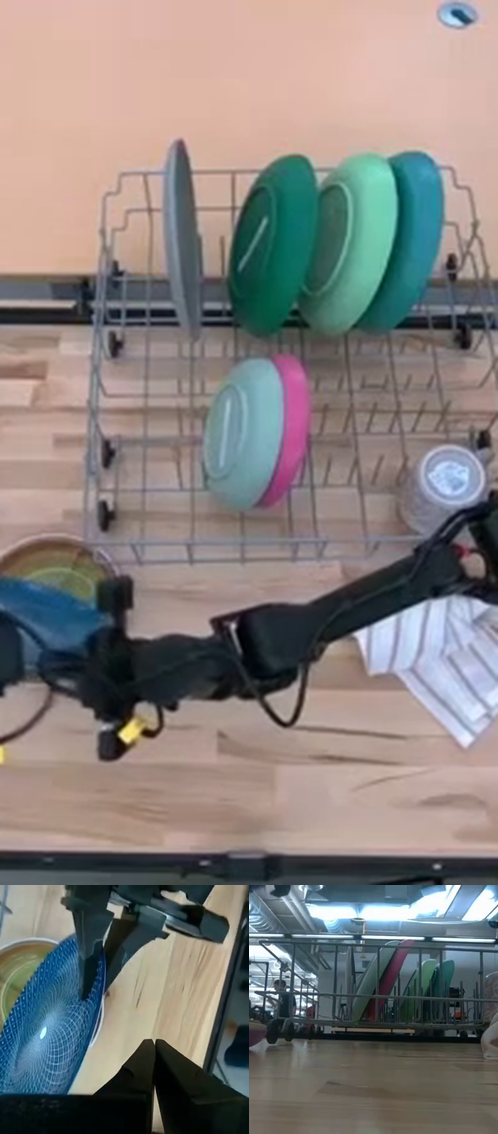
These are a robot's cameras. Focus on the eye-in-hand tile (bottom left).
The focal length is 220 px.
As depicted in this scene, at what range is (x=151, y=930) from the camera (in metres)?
0.171

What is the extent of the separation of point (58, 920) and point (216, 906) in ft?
0.830

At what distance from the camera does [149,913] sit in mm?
165

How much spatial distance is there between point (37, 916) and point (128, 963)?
160mm

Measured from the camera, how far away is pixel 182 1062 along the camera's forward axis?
0.262 ft

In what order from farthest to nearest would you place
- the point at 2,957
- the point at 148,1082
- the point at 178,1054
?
the point at 2,957
the point at 178,1054
the point at 148,1082

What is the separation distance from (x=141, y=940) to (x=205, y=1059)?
0.885 ft

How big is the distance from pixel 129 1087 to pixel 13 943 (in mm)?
319

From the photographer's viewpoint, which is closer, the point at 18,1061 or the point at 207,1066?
the point at 18,1061

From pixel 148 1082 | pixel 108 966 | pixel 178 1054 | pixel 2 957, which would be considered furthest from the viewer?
pixel 2 957

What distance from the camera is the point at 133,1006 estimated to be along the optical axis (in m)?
0.363

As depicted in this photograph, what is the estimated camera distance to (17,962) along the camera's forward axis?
32.9cm

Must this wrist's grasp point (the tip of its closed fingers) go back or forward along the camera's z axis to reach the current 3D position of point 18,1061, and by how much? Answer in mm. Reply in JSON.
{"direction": "forward", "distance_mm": 83}

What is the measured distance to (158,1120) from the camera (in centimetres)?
37.3

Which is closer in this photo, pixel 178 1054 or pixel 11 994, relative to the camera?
pixel 178 1054

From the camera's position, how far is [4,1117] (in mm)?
36

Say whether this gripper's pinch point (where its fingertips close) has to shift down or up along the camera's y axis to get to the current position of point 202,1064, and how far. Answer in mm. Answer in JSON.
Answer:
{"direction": "down", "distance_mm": 72}

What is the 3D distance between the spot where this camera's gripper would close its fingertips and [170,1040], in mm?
269

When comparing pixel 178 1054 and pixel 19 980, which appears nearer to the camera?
pixel 178 1054

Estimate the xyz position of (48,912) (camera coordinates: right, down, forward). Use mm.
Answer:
(-119, -152, 349)

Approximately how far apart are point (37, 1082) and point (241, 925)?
37.7cm

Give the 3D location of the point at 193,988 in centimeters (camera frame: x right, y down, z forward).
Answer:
(11.3, -3.3, 36.6)

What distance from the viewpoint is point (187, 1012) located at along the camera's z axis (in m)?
0.368

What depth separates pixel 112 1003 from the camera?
1.184ft

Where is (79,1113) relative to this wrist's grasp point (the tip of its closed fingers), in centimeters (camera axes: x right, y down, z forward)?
(-1.8, -0.4, -7.4)

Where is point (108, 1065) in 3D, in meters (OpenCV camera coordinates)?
(-0.026, 0.092, 0.366)

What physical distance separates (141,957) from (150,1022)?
107 mm
